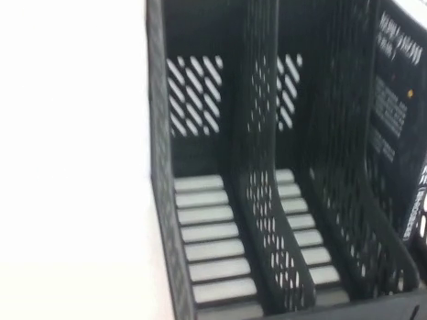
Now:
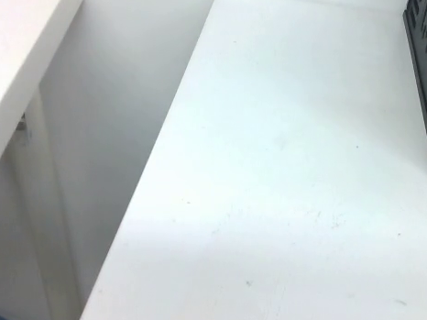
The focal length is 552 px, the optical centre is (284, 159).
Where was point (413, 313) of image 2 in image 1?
out of view
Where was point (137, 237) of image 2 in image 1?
out of view
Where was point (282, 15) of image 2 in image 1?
[24, 226]
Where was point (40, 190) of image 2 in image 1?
out of view
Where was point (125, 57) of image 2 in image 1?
out of view
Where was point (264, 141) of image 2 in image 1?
out of view
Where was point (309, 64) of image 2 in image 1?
[57, 287]
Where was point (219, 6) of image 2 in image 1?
out of view
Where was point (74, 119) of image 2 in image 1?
out of view
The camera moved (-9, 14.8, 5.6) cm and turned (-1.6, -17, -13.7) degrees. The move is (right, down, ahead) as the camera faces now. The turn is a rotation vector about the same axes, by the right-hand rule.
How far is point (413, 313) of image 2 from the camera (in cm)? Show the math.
Same point in image 1: out of view, so can't triangulate
Depth ≈ 30.1 cm
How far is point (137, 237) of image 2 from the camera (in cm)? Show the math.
Same point in image 1: out of view, so can't triangulate
Depth ≈ 31.1 cm
